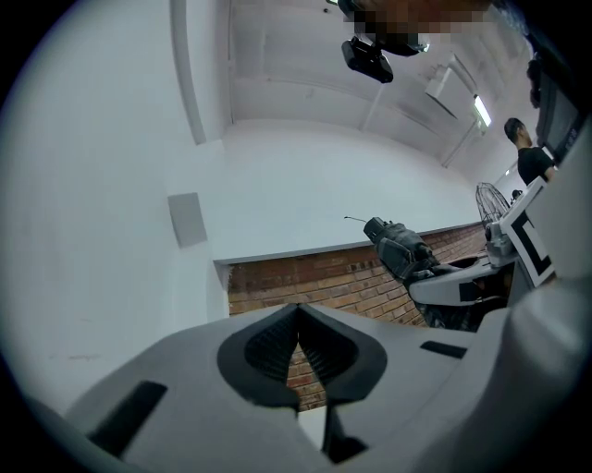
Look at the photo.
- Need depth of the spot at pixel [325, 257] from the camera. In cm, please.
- 82.7 centimetres
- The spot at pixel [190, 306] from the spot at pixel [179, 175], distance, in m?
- 0.571 metres
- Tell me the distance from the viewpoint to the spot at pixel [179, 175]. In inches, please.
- 19.7 inches
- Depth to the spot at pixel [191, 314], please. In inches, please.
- 16.0 inches
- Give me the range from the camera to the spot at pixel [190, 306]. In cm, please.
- 42.0 centimetres
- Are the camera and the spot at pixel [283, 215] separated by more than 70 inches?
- no
